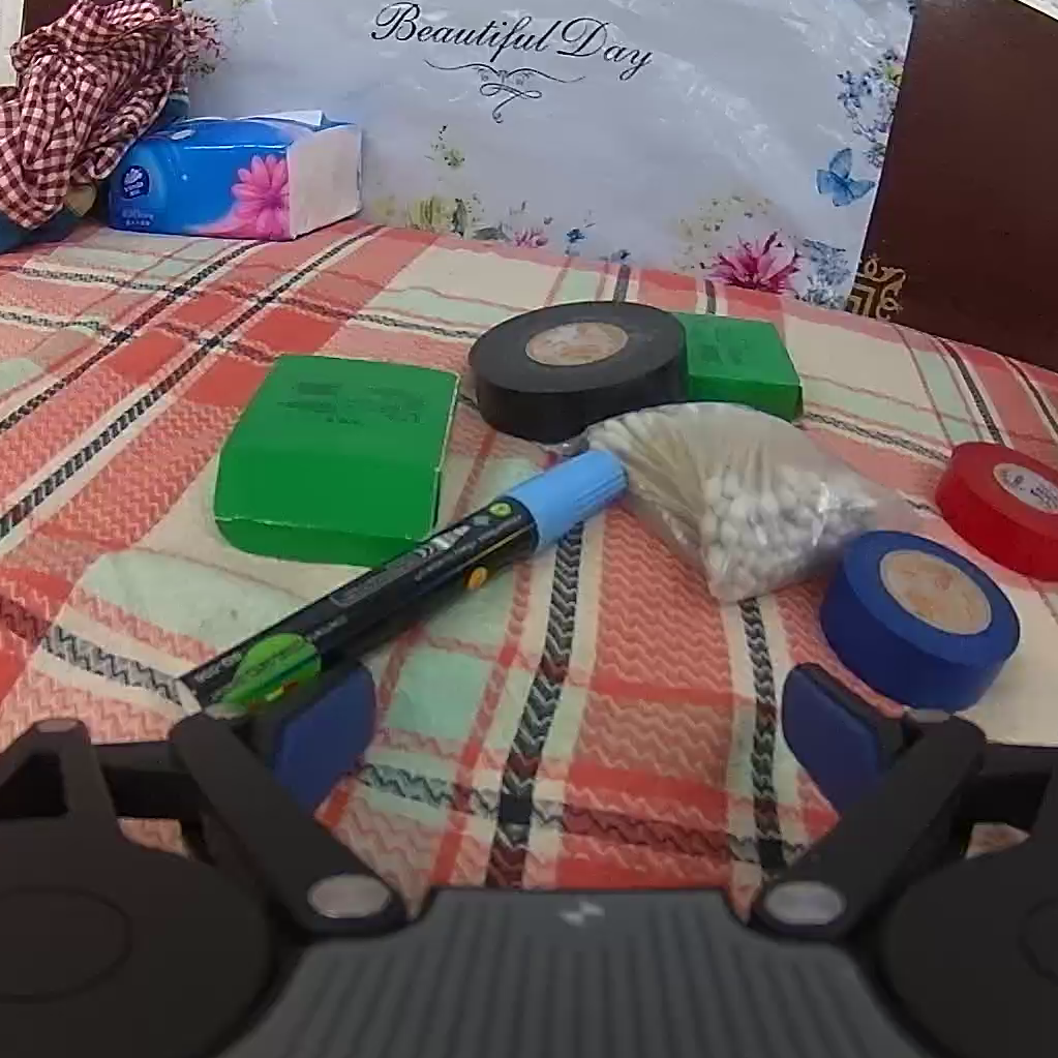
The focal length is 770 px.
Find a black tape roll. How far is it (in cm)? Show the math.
Pixel: (552, 369)
Opposite edges: (477, 399), (684, 330)
Apparent span = √((684 - 477)² + (399 - 330)²) = 218 px
Physical span ≈ 7.6 cm
Depth = focal length · physical span / apparent span = 770 · 7.6 / 218 = 26.8 cm
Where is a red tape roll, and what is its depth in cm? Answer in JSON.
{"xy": [1018, 510], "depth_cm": 24.8}
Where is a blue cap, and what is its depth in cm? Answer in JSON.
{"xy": [586, 482], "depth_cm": 20.9}
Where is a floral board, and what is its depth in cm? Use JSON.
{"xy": [586, 61], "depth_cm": 40.5}
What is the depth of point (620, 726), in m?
0.16
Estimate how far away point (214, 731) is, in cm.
8.7
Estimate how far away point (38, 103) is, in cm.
29.2
